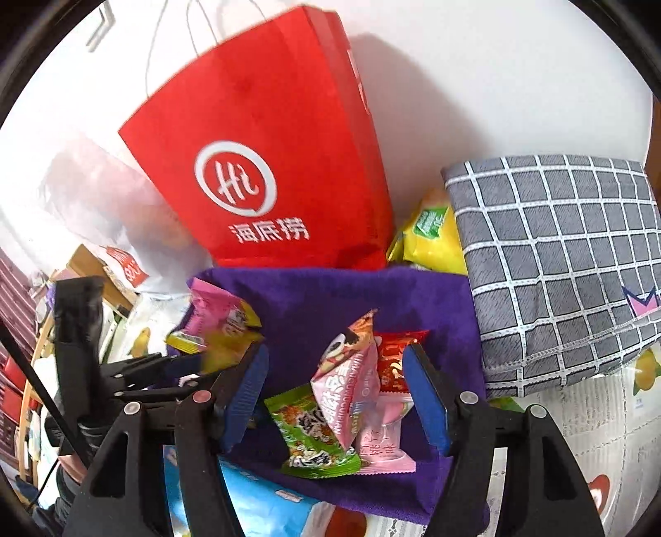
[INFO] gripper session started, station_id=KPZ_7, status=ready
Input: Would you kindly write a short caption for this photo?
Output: A black gripper reaches toward colourful snack packets on a purple cloth.
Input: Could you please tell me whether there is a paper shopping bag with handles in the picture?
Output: Yes, there is.
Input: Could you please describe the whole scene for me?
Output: A black gripper with blue pads is positioned over a purple cloth holding several small, brightly coloured snack packets. Behind the cloth stands a red paper bag with white lettering, with a pale plastic bag to its left and a yellow packet to its right. A grey cloth with a white grid pattern lies on the right, and printed paper or a printed covering shows beneath the items.
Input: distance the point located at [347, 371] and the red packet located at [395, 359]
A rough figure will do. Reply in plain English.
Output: The segment joining the point located at [347, 371] and the red packet located at [395, 359] has a length of 0.06 m.
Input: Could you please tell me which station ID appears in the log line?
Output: KPZ_7
